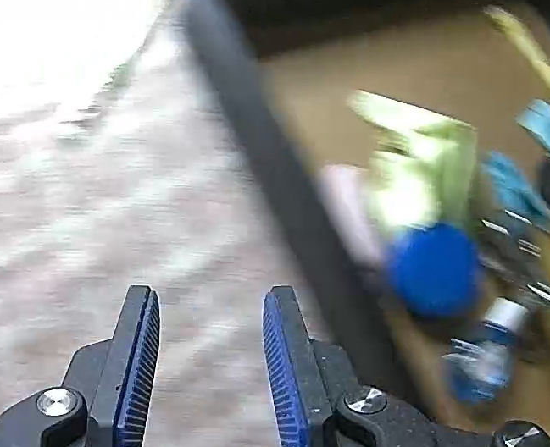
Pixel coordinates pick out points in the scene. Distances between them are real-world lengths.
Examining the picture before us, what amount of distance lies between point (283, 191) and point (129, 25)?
14.5cm

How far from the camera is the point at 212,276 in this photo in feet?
0.795

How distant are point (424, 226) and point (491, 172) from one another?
2.99 inches

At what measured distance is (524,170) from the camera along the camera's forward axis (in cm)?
30.7

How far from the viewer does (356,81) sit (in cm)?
30.5

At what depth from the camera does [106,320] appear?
0.224 meters

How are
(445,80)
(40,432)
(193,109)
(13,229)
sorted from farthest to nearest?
(445,80) → (193,109) → (13,229) → (40,432)

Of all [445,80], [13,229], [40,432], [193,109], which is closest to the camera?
[40,432]

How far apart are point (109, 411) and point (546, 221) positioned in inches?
11.52

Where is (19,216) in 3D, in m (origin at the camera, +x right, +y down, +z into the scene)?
(-0.123, -0.001, 0.231)

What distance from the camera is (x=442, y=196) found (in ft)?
0.857

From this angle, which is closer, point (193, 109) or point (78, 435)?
point (78, 435)

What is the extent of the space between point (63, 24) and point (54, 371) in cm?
20.2

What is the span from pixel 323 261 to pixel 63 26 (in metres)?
0.206

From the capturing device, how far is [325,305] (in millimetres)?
239

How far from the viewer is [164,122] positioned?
0.268m

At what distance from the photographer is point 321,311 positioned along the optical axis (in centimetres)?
24.3

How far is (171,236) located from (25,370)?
93 millimetres

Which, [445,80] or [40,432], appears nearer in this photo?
[40,432]

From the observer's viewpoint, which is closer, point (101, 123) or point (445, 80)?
point (101, 123)

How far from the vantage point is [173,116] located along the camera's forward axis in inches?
10.65

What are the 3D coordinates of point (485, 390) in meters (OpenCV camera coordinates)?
(0.104, 0.084, 0.234)

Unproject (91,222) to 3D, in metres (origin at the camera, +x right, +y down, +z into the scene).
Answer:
(-0.088, 0.000, 0.239)
